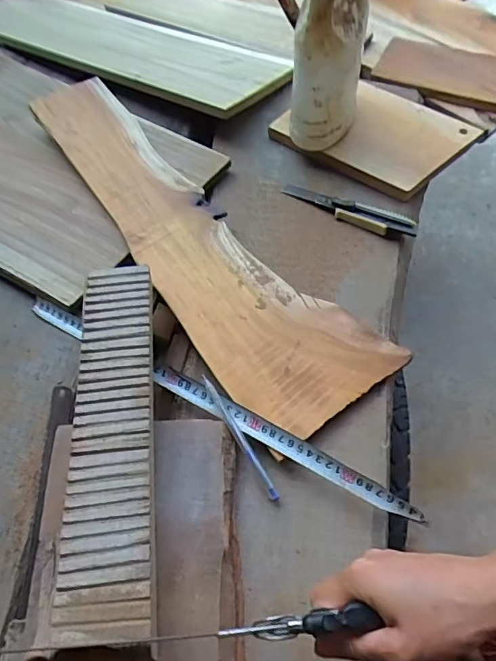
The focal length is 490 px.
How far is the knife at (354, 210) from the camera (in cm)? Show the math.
Opposite edges: (282, 190), (416, 230)
Real size across the view ≈ 18.4 cm
Size in the image = √((416 − 282)² + (230 − 190)²) = 140 px
Distance = focal length × real size ÷ size in the image = 490 × 18.4 ÷ 140 = 64.4 cm
